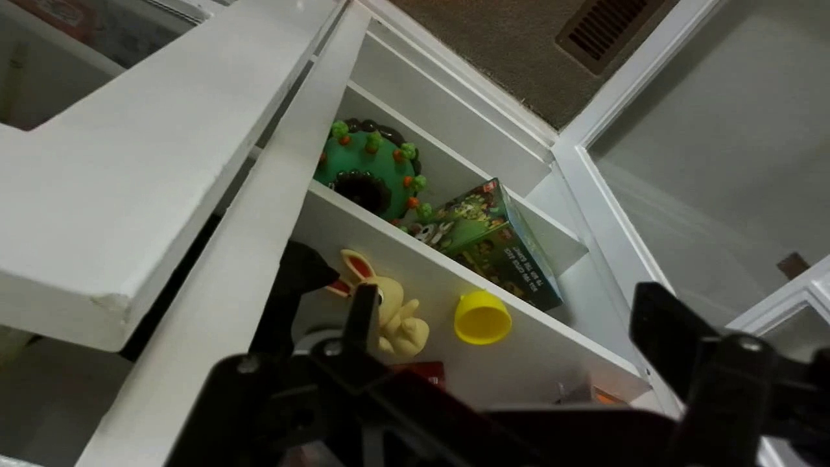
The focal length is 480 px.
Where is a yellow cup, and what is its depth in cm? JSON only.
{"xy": [482, 317], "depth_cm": 50.2}
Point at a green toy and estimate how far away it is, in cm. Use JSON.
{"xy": [363, 159], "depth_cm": 67.2}
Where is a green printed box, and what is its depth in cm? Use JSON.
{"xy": [498, 247], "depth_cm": 68.0}
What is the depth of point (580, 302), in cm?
80.0
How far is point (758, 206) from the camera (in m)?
0.67
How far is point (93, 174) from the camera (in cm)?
16.9
